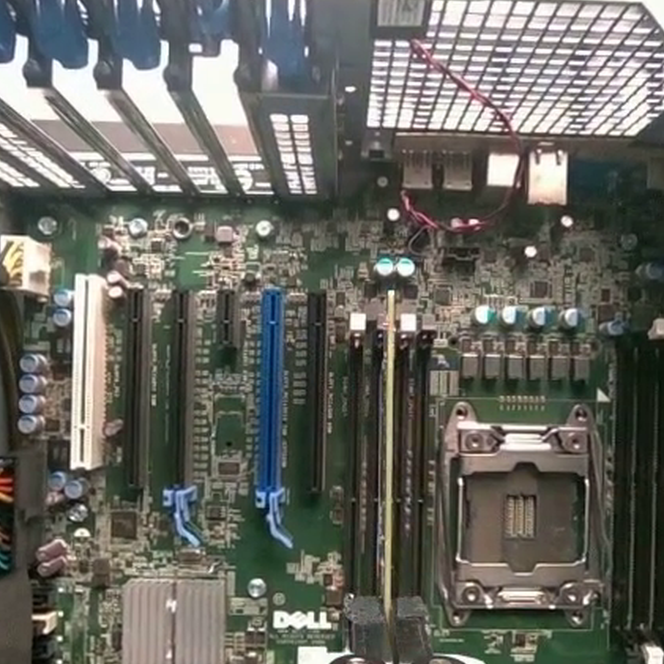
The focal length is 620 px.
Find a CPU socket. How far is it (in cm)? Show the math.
Position in the image: (516, 514)
Edges: (519, 425), (519, 609)
Size in pixels = 609 - 425 = 184 px
True size ≈ 8.5 cm
Depth = focal length · true size / size in pixels = 620 · 8.5 / 184 = 28.6 cm
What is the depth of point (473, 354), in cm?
28.9
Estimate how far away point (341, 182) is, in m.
0.29
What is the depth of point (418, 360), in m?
0.29
